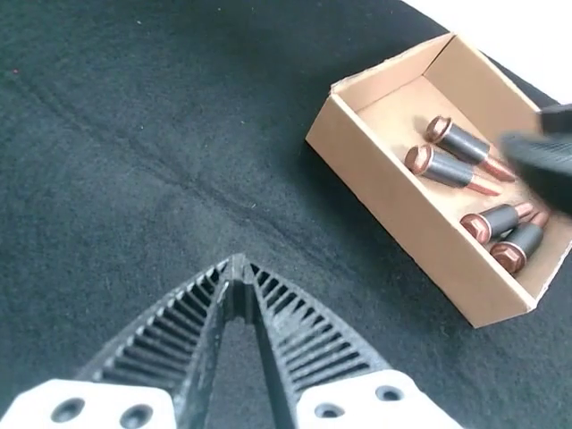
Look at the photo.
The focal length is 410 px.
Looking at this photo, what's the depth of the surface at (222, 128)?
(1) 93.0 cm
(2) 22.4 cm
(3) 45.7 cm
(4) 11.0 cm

(2) 22.4 cm

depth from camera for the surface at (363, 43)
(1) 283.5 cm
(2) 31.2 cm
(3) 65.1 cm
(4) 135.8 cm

(2) 31.2 cm

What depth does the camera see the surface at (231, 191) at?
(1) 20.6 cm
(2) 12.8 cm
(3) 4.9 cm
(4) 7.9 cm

(1) 20.6 cm

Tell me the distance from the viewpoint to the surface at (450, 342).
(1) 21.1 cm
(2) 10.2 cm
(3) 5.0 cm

(1) 21.1 cm

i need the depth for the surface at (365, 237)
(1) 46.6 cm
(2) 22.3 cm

(2) 22.3 cm

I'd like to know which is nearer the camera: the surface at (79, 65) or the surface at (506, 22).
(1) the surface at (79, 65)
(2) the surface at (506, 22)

(1) the surface at (79, 65)

